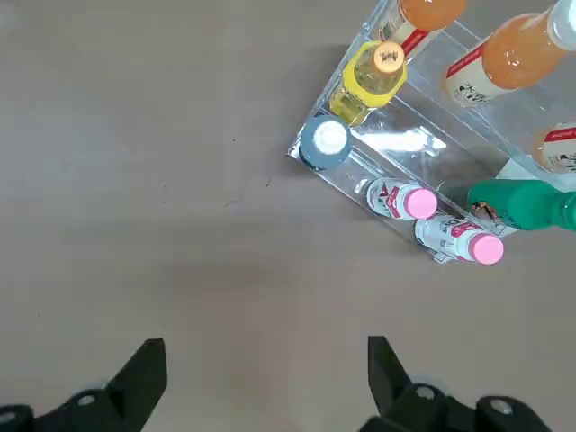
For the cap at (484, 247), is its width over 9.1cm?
No
